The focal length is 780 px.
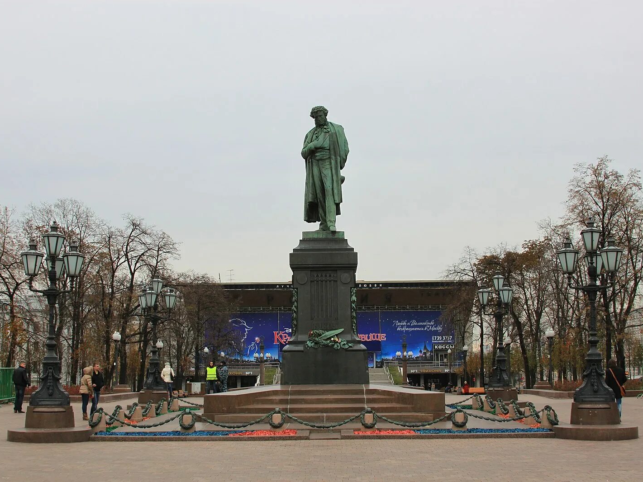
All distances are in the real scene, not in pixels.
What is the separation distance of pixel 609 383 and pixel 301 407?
24.3ft

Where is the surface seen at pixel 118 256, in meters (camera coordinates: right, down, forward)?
(-11.65, 0.90, 44.86)

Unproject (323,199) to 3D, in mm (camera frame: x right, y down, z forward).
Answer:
(52, -1201, 22437)

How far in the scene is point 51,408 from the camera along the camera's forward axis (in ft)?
53.4

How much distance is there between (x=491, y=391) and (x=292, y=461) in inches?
608

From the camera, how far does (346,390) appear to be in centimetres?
1878

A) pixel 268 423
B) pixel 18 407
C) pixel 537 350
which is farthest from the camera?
pixel 537 350

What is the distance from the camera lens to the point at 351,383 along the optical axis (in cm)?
1995

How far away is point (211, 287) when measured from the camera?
57822 millimetres

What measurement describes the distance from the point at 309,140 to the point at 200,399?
19.6 meters

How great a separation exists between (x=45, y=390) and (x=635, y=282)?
30920 millimetres

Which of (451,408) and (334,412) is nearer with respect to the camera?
(334,412)

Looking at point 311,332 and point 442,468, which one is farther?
point 311,332

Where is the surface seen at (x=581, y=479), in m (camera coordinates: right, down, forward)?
(3.40, 3.12, 10.24)

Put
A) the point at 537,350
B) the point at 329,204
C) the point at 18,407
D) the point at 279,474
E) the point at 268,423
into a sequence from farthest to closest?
1. the point at 537,350
2. the point at 18,407
3. the point at 329,204
4. the point at 268,423
5. the point at 279,474

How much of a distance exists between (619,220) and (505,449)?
28.3 meters

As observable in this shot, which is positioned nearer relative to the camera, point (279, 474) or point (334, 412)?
point (279, 474)

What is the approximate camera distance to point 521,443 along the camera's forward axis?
14824 mm

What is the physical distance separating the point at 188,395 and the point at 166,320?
5.12 metres

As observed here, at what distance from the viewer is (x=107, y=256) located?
4298 cm

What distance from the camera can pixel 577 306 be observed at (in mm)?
44140

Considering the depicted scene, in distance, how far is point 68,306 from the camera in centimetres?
4542

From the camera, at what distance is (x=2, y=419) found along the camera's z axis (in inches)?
911
